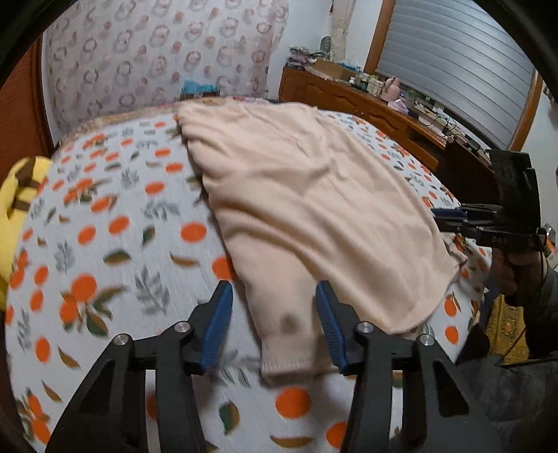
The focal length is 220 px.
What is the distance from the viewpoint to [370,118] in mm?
1230

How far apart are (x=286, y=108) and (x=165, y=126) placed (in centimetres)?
20.6

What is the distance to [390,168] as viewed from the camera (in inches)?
9.06

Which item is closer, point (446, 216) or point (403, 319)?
point (403, 319)

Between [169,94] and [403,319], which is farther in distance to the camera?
[169,94]

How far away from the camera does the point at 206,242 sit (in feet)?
0.51

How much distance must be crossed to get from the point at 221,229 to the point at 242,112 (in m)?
0.23

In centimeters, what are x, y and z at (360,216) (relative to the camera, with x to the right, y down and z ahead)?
(7.5, -1.6, 17.6)

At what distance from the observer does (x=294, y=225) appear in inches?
5.72

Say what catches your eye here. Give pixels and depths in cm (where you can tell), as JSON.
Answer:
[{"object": "wooden sideboard", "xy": [366, 108], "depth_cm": 122.9}, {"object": "patterned curtain", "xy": [157, 63]}, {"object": "beige garment", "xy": [307, 199], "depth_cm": 17.3}, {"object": "orange-print bedspread", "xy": [104, 244], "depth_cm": 13.3}, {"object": "yellow plush toy", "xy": [17, 199]}]

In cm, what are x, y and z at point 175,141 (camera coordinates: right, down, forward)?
(-12.8, -12.2, 24.1)

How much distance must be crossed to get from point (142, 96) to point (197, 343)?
6.950 feet

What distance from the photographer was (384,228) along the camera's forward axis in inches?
6.85

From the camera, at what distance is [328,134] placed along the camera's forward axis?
281mm

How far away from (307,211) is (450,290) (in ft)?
0.61

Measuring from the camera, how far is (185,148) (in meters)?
0.23

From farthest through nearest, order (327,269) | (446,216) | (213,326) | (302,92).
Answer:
(302,92)
(446,216)
(327,269)
(213,326)

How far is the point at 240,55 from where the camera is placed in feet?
4.82
